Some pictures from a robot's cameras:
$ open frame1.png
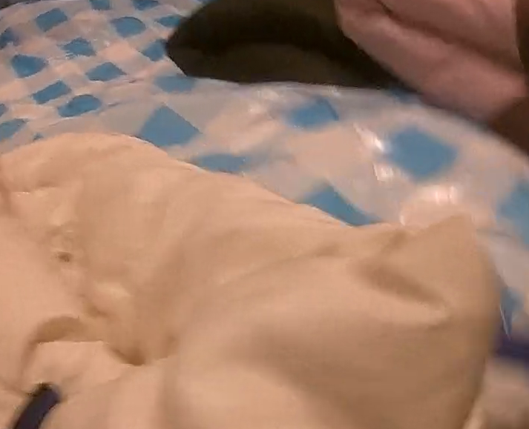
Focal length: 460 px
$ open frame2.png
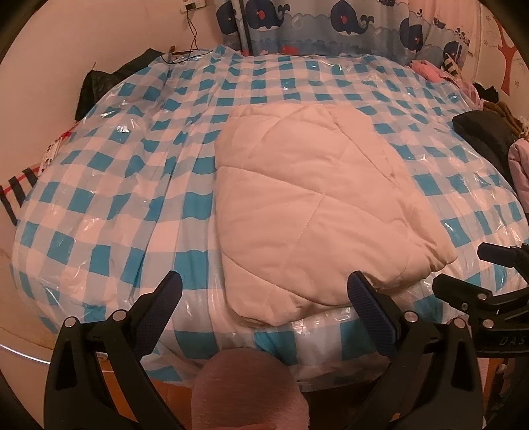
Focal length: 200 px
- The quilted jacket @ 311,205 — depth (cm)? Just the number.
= 18.0
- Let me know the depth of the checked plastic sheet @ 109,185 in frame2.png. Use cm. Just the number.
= 33.5
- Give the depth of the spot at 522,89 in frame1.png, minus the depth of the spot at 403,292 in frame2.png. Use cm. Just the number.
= 17.0
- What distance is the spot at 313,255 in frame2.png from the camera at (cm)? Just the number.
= 16.0
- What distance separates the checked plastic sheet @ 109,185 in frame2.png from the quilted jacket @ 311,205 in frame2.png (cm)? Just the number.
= 40.1
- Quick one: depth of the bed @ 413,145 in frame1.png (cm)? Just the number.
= 36.1
